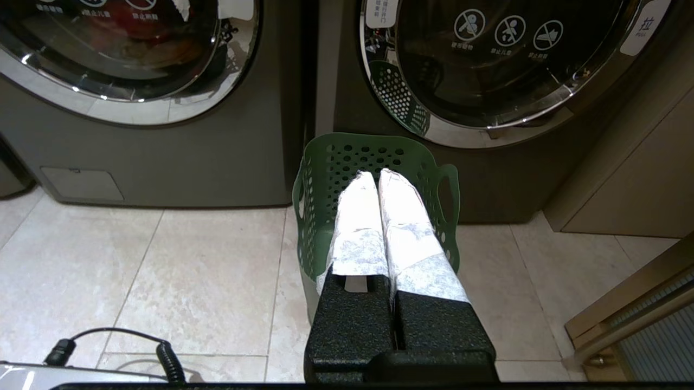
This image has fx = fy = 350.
- What distance is the spot at (188, 207) from the camera at?
1: 0.362 metres
2: 0.976 metres
3: 0.595 metres
- 2
- Guess how far the spot at (320, 223) is from the lens.
1: 0.927 metres
2: 0.435 metres
- 1
- Compare the depth of the spot at (33, 193) and the spot at (614, 154). Which is farther?
1: the spot at (614, 154)
2: the spot at (33, 193)
- 2
